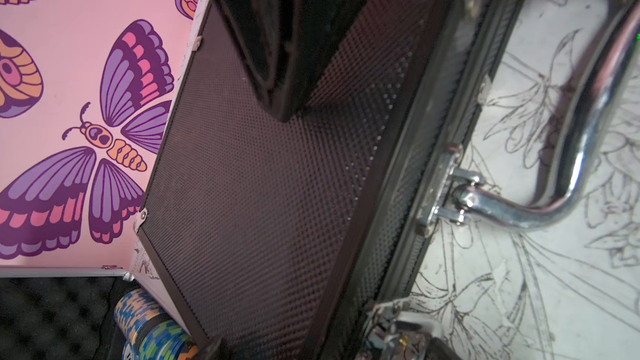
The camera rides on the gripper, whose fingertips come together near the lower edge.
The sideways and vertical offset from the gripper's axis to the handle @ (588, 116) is 3.6 inches to the right and 3.1 inches up.
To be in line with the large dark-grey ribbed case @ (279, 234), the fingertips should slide 0.7 inches to the left.
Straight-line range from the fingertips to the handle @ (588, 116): 4.9 inches.
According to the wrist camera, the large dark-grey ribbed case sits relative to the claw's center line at 1.5 inches up.
